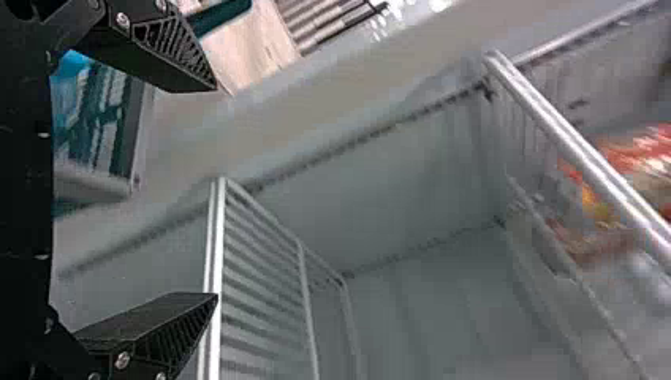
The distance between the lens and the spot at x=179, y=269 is 19 inches.
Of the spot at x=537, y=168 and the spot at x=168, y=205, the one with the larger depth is the spot at x=168, y=205.
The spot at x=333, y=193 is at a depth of 17 inches.
